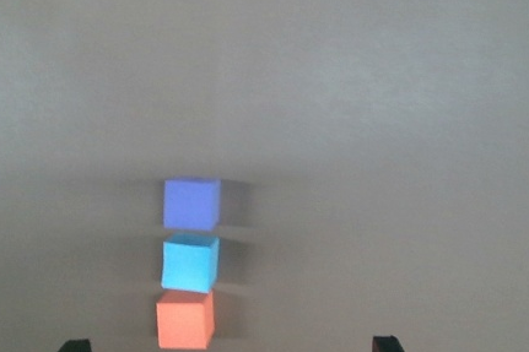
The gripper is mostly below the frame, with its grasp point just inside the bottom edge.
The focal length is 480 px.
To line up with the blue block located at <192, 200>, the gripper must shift left.
